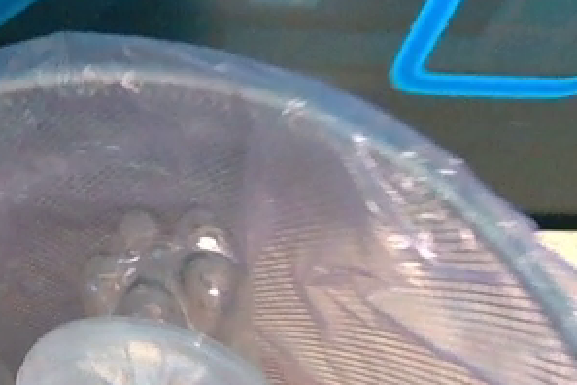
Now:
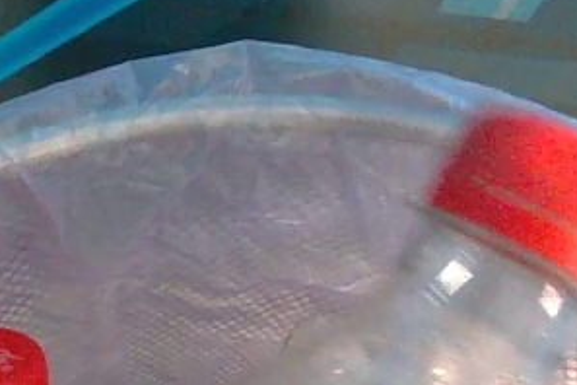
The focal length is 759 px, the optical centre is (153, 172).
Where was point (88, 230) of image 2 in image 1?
out of view
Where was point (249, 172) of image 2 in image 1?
[76, 114]
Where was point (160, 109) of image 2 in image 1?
[12, 77]
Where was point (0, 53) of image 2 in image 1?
out of view
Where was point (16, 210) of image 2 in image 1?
out of view
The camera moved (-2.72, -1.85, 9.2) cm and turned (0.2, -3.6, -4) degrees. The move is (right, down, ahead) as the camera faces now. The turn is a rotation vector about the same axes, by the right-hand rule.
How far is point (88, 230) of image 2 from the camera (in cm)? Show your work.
In image 1: out of view, so can't triangulate
Depth ~ 15.0 cm
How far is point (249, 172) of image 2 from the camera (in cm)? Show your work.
In image 1: (76, 114)
Lens distortion: small
With the camera's turn undone = (76, 114) rotated by (-0.2, 3.6, 4) degrees = (128, 113)
Disparity in x = 128 - 249 = -121 px
Pixels from centre = 128 - 153 = -25 px
Depth = (focal length * move right - pixels from centre * move ahead) / disparity = (759 * (-2.72) - (-25) * 9.2) / (-121) = (-2064.48 - (-230)) / (-121) = -1834.48 / (-121) = 15.2 cm
